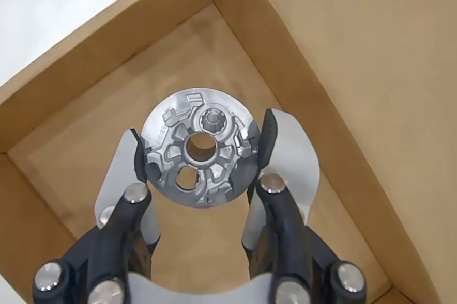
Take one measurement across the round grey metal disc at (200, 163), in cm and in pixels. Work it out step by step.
True size ≈ 5.9 cm
Opposite edges: (200, 88), (200, 208)
Size in pixels = 208 − 88 = 120 px
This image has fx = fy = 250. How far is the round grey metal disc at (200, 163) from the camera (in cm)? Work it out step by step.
Depth = focal length × true size ÷ size in pixels = 250 × 5.9 ÷ 120 = 12.3 cm
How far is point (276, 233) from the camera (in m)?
0.073
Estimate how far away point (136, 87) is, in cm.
20.1
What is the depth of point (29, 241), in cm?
17.4
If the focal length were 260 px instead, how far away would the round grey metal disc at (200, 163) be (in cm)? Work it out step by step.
Depth = focal length × true size ÷ size in pixels = 260 × 5.9 ÷ 120 = 12.8 cm
